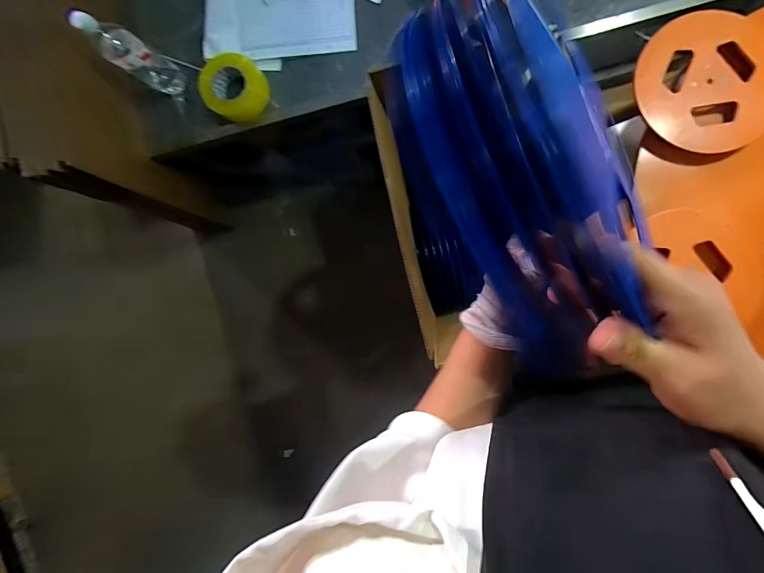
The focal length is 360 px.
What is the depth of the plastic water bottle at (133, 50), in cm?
76.1
